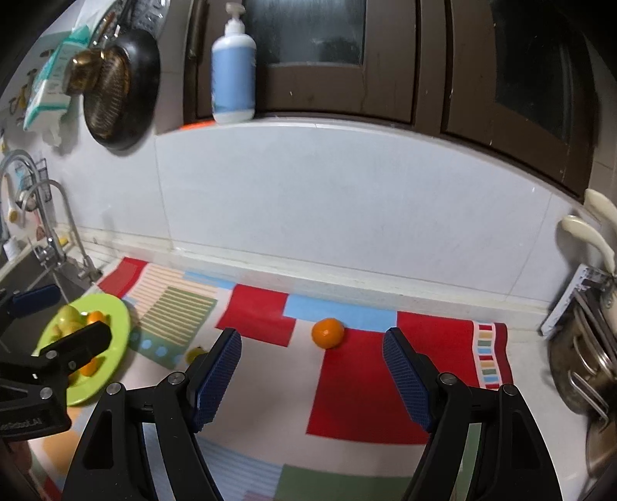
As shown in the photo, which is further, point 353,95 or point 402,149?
point 353,95

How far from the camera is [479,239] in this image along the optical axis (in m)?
0.26

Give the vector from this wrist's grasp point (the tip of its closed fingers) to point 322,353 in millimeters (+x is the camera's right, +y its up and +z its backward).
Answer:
(13, -73, -154)

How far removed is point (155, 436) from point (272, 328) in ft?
0.69

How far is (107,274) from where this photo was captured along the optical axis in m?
0.35

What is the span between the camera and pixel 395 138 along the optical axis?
226 millimetres

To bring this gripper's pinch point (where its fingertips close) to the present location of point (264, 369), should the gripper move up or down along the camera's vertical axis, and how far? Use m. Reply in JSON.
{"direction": "down", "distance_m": 0.086}

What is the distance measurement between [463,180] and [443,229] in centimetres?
7.0

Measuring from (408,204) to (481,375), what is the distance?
255mm

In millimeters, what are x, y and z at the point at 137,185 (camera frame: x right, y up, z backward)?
(-316, 144, -326)

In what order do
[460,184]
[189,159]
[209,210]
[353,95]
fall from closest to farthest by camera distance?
1. [460,184]
2. [353,95]
3. [189,159]
4. [209,210]

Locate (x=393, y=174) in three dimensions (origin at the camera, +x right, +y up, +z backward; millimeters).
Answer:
(94, 105, -249)

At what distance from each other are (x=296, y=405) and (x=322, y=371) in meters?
0.05

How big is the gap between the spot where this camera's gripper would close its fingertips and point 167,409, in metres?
0.09

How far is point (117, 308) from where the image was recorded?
0.28 metres

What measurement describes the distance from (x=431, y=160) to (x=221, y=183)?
0.27 meters

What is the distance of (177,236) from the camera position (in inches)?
14.53

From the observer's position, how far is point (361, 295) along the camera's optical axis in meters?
0.33

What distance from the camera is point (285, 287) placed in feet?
1.15

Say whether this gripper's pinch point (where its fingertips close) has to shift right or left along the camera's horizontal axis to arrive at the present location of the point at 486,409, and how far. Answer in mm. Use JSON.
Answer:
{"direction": "right", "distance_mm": 61}

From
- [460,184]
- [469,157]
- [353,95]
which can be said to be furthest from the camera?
[353,95]

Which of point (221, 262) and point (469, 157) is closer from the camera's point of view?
point (469, 157)

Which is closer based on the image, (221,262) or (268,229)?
(268,229)

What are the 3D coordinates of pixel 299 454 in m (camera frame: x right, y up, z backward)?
(-0.012, -0.183, -0.175)

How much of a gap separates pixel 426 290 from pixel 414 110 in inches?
10.21

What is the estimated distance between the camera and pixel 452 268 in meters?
0.30

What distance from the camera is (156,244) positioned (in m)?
0.39
